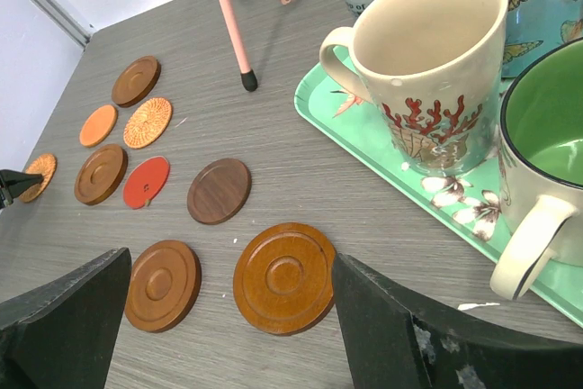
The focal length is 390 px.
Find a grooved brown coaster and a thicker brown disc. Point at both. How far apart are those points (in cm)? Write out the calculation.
Grooved brown coaster: pixel (136, 81), depth ≈ 69.4 cm
Thicker brown disc: pixel (282, 278), depth ≈ 37.6 cm
Gap in the image plane ≈ 37.5 cm
Depth gap = 69.4 - 37.6 = 31.8 cm
Straight-line distance = sqrt(gap in the image plane^2 + depth gap^2) = sqrt(37.5^2 + 31.8^2) = 49.2 cm
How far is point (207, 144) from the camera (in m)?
0.53
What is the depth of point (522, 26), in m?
0.30
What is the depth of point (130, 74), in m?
0.71
